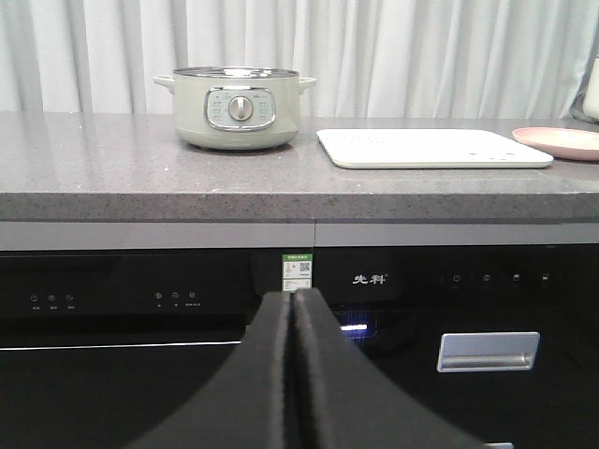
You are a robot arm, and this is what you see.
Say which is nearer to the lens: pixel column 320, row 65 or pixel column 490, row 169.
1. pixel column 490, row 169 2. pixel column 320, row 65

1

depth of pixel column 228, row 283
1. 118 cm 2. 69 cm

2

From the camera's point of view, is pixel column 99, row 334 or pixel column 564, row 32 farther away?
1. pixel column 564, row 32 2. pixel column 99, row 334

1

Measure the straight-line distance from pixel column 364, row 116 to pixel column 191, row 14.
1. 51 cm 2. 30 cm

1

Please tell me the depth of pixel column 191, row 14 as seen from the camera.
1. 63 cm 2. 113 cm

2

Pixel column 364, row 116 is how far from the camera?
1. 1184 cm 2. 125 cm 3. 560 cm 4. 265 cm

2

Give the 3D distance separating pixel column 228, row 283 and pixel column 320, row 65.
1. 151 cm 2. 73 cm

2

